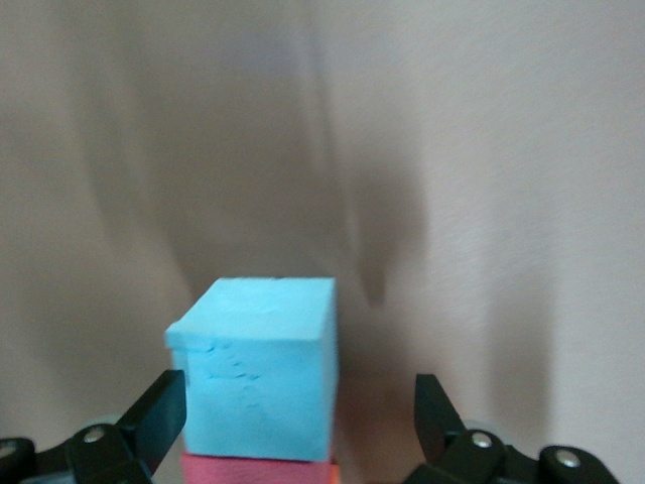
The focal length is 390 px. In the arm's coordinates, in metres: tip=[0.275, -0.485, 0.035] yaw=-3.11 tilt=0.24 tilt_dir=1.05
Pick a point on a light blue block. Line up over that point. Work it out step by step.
Light blue block: pixel (257, 368)
Where the gripper would land: (301, 394)
Gap right in the image ~ -0.013 m
Gap up in the image ~ 0.020 m
Image right, in the arm's axes = (cos(yaw), sin(yaw)) = (cos(-3.11), sin(-3.11)) = (-1.000, -0.032)
Image up, in the arm's axes = (-sin(yaw), cos(yaw)) = (0.032, -1.000)
Move = gap right * image right + gap up * image up = -0.013 * (-1.000, -0.032) + 0.020 * (0.032, -1.000) = (0.014, -0.020) m
Target = tip + move = (0.275, -0.485) + (0.014, -0.020) = (0.289, -0.505) m
Length of the move = sqrt(0.014**2 + (-0.020)**2) = 0.024 m
Lined up before moving (within 0.02 m)? 0.024 >= 0.02, so no
